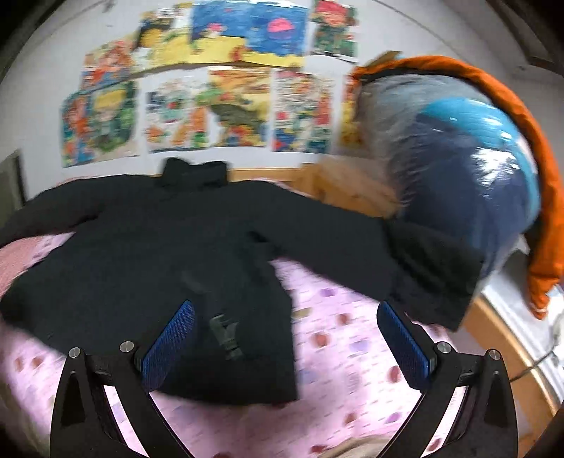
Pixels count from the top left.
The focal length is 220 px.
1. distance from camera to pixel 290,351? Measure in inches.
6.3 in
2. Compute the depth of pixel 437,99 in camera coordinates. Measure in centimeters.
22.1 cm
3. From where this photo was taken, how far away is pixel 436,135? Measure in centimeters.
22.9 cm
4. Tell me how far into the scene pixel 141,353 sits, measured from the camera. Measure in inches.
2.3 in
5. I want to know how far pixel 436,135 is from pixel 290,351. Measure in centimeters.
32.7 cm
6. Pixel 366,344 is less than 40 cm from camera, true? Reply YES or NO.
YES
